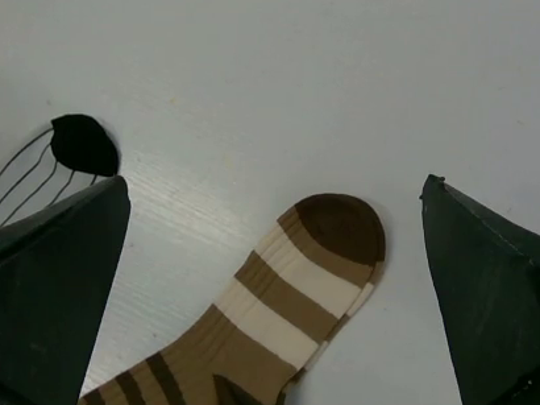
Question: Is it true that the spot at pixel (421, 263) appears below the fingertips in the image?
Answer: Yes.

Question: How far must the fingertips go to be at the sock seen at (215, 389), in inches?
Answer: I'd put it at 9.8 inches.

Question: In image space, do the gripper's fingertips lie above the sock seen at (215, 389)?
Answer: Yes.

